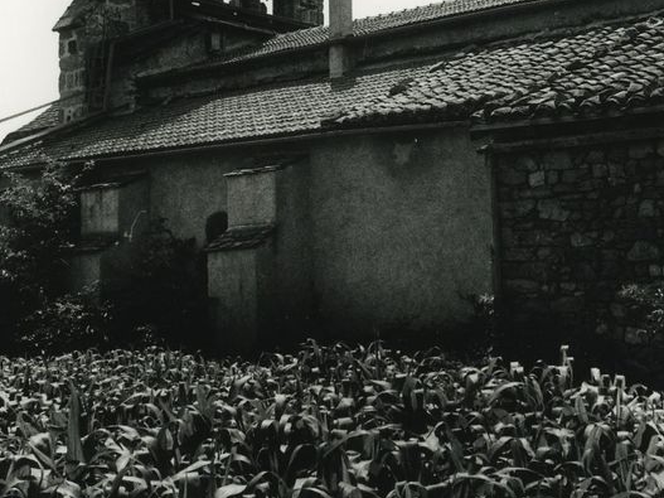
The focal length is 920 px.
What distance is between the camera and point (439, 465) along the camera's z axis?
4.96m

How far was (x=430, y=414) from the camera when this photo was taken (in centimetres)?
636

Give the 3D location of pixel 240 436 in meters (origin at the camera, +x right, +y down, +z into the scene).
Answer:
(-0.51, 1.05, 5.34)

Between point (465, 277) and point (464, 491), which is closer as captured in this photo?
point (464, 491)

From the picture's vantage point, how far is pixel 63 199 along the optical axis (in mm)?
17051

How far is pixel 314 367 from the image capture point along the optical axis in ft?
29.3

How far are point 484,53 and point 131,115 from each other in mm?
9699

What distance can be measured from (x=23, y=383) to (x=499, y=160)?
18.1ft

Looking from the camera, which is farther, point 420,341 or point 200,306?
point 200,306

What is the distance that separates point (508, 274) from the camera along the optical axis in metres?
10.4

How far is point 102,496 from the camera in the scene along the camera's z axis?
180 inches

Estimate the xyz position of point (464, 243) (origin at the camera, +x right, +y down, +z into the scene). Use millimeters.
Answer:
(1697, -66, 11748)

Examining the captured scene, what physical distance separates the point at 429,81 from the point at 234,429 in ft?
27.6

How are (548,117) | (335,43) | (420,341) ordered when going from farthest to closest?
(335,43) → (420,341) → (548,117)

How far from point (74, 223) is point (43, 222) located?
612mm

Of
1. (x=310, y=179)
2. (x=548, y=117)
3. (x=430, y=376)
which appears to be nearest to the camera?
(x=430, y=376)

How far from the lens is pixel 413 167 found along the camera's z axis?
12387 millimetres

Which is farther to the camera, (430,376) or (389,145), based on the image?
(389,145)

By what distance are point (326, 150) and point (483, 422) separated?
8306 mm

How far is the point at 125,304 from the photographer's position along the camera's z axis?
15.1 meters

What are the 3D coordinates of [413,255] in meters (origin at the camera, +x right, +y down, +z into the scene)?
(1.10, 0.08, 12.33)

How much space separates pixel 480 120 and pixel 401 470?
606cm

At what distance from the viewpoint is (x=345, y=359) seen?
9.05m
